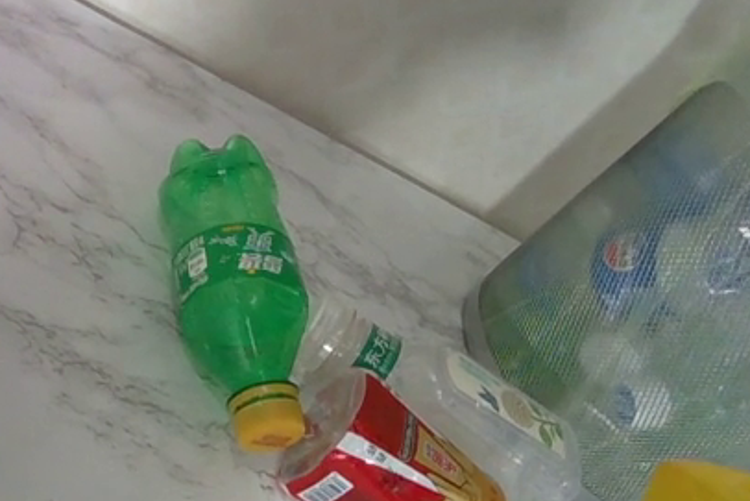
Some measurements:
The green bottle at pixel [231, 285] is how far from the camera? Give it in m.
Roughly 0.317 meters from the viewpoint.
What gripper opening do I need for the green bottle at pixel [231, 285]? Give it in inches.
I'd say 2.3 inches.
